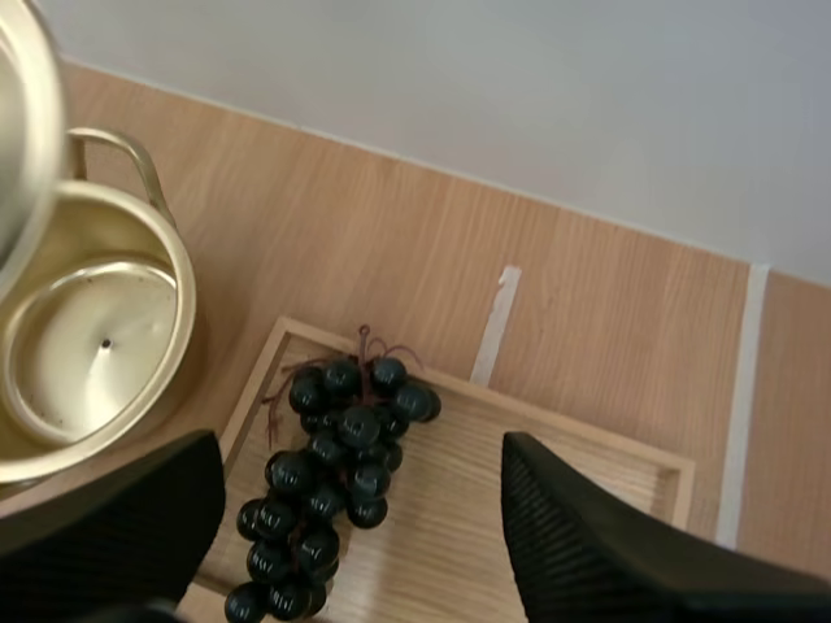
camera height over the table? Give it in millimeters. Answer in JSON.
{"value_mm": 319}
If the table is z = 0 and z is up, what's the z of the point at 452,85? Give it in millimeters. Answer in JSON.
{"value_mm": 83}
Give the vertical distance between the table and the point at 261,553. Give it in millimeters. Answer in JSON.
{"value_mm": 59}
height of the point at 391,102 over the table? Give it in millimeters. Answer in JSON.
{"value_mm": 55}
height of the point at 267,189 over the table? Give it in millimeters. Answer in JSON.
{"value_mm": 0}
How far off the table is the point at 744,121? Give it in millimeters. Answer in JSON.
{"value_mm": 113}
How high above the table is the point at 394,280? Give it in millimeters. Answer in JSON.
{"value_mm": 0}
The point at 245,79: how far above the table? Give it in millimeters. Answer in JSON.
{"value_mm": 37}
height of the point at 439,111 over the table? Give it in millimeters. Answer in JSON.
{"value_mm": 59}
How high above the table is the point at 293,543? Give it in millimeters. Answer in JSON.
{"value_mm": 54}
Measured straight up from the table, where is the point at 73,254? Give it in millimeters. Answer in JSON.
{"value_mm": 21}
